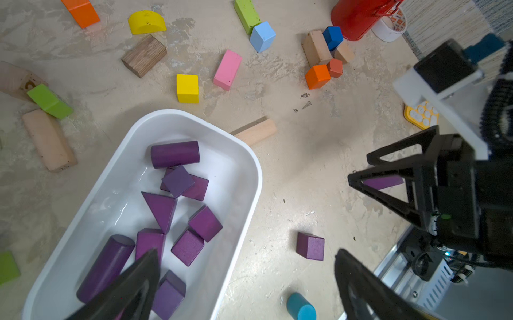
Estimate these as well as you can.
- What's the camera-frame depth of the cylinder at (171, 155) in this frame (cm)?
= 23.1
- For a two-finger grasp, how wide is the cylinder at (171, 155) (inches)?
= 1.1
